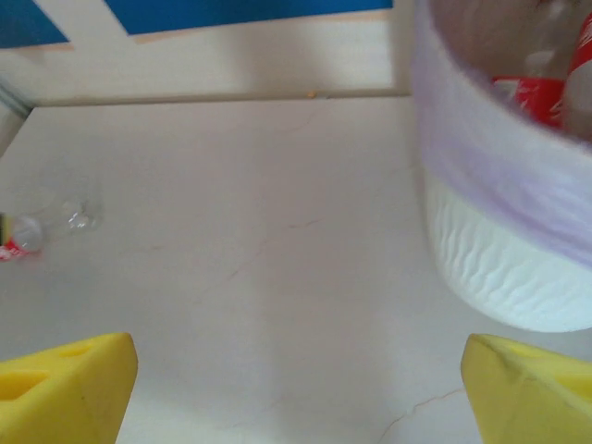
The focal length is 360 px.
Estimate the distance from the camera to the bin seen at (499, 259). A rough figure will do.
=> ~25 cm
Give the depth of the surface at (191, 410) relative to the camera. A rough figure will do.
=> ~42 cm
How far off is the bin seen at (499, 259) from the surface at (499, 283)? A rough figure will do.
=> ~5 cm
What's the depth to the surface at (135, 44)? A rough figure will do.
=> ~59 cm
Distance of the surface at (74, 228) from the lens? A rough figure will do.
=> ~59 cm
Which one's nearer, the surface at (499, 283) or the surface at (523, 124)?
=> the surface at (523, 124)
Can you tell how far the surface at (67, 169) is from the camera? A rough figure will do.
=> ~67 cm
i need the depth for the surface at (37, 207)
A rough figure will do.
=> ~64 cm
